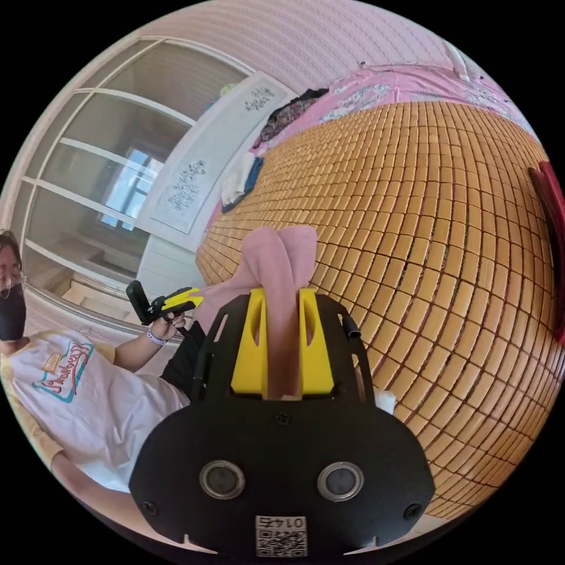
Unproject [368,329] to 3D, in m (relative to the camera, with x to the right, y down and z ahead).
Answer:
(0.101, 0.051, 0.179)

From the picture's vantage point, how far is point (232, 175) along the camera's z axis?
2.226ft

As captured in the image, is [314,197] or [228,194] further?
[228,194]

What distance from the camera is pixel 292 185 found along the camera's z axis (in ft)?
1.298

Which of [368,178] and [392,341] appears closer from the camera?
[392,341]

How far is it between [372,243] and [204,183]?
1281 millimetres

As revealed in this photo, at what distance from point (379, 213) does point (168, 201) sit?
1.363 meters

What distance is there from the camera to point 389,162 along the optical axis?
20.4cm

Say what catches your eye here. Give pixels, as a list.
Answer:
- pink long sleeve (276, 264)

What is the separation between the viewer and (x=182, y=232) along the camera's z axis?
3.688 feet

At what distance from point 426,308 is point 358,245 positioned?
0.412 feet

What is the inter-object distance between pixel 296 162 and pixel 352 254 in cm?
40.7

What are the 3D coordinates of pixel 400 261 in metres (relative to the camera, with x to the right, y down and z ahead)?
(0.142, -0.032, 0.170)

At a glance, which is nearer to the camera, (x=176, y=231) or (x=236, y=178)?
(x=236, y=178)

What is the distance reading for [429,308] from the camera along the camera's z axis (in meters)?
0.135

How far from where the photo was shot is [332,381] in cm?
6.0

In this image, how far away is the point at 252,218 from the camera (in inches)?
19.77

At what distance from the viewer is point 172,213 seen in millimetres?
1016
